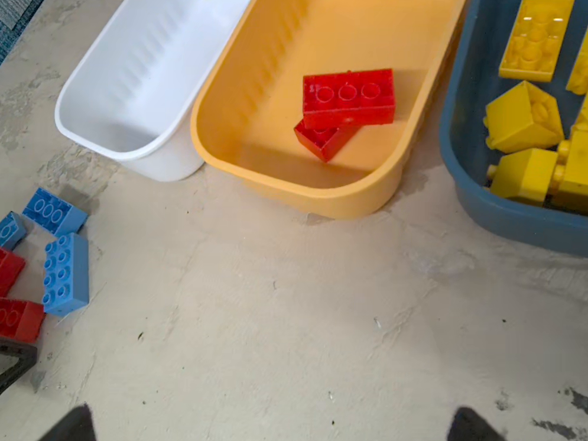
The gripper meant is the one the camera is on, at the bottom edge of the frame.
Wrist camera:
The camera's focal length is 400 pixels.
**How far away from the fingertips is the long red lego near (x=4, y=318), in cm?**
about 35.6 cm

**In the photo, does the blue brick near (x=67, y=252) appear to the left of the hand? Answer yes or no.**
yes

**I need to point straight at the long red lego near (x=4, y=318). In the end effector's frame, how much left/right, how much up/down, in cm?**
left by 23.6 cm, then down by 15.3 cm

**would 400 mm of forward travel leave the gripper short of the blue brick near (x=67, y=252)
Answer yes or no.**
no

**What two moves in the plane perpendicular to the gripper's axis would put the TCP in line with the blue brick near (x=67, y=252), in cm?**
left by 18.2 cm, then down by 10.7 cm

